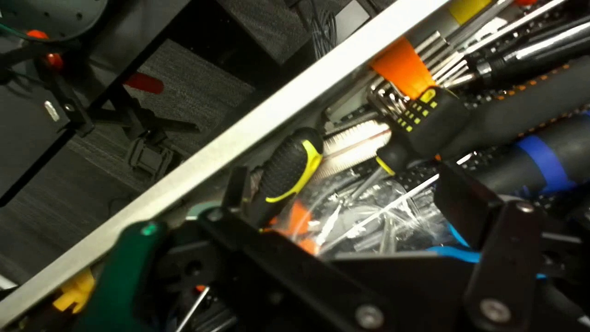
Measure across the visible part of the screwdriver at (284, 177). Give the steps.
True size ≈ 3.1 cm
Edge pixels: (265, 162), (300, 190)
Apparent size = sqrt((300 - 265)^2 + (190 - 162)^2) = 45 px
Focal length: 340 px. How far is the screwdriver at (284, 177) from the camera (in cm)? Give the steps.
Depth = focal length * true size / apparent size = 340 * 3.1 / 45 = 23.4 cm
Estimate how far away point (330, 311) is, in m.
0.066
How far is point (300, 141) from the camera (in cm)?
23.0
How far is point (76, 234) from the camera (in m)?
1.269
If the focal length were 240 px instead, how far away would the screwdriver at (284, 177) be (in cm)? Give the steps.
Depth = focal length * true size / apparent size = 240 * 3.1 / 45 = 16.5 cm
